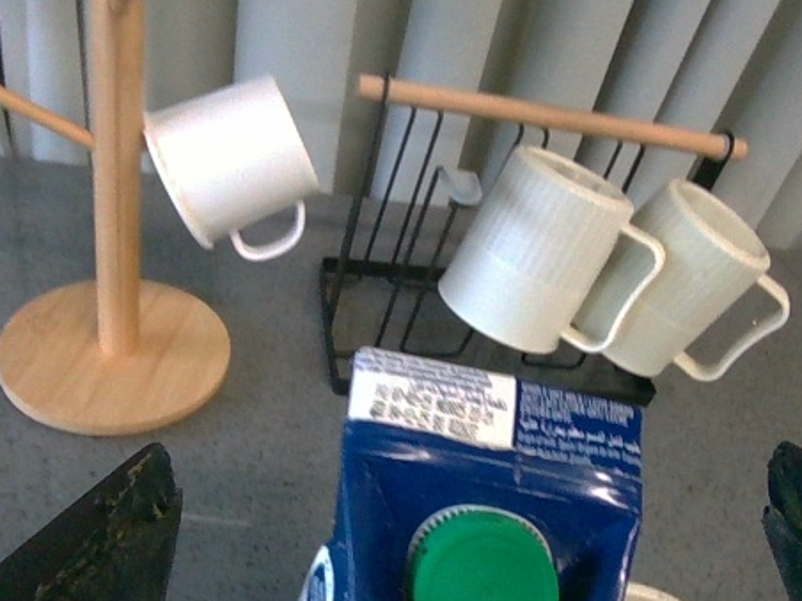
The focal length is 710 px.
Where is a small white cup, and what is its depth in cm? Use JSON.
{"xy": [233, 162], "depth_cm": 33.6}
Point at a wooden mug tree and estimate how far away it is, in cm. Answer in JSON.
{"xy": [114, 350], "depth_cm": 40.3}
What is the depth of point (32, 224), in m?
0.511
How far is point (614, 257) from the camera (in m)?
0.408
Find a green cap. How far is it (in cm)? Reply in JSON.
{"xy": [485, 600], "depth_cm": 14.1}
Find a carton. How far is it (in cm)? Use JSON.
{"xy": [488, 463], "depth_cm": 15.1}
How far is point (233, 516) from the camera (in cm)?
35.4
